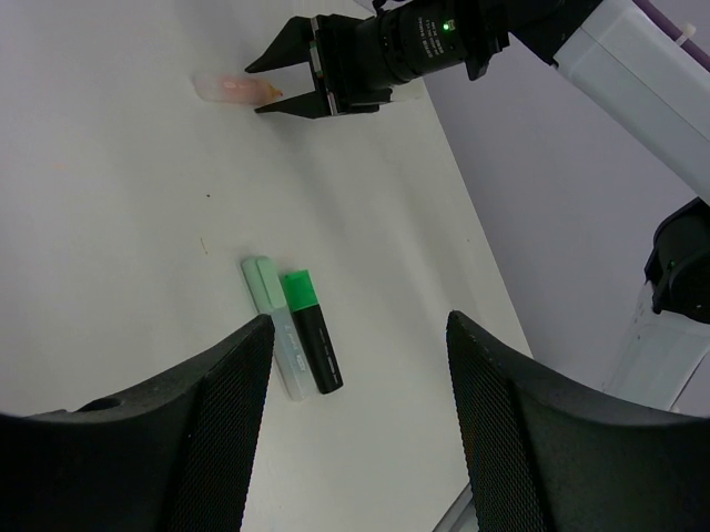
- Camera-to-mint pen at (260, 268) range?
- The camera is separated from the mint pen at (260, 268) by 343 millimeters.
- Work out how far left or right the mint pen at (260, 268) is from the claw.
- To line the gripper up with the mint pen at (260, 268), it needs to move 78 millimeters left.
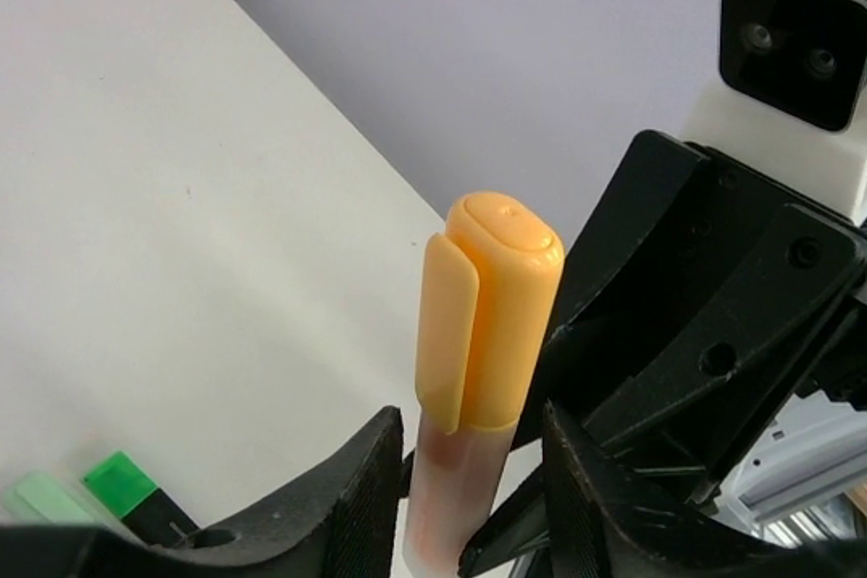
- Camera-to-orange pen at (491, 278) range?
- The camera is separated from the orange pen at (491, 278) by 100 millimeters.
- Work out how far left or right the orange pen at (491, 278) is from the claw.
- To line the gripper up with the orange pen at (491, 278), it needs to move 4 millimeters right.
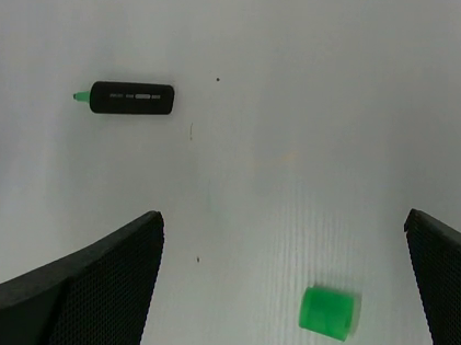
- Camera-to-tiny bright green plastic cap at (327, 309) range?
- The camera is separated from the tiny bright green plastic cap at (327, 309) by 266 millimeters.
- Work out how far left or right the tiny bright green plastic cap at (327, 309) is from the claw.
- To line the gripper up with the tiny bright green plastic cap at (327, 309), it needs to move 27 millimeters right.
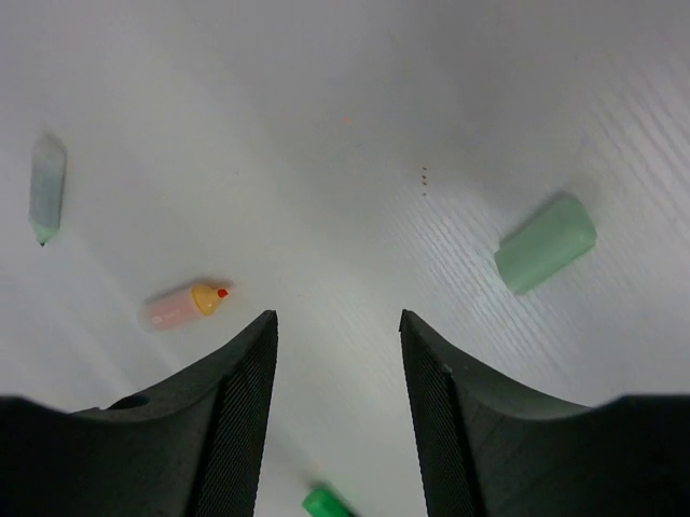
- Camera-to-pale mint pen at (49, 156) range?
- The camera is separated from the pale mint pen at (49, 156) by 316 millimeters.
- Work out how far left or right the pale mint pen at (49, 156) is from the claw.
- To line the gripper up with the pale mint pen at (49, 156), it needs to move 219 millimeters left.
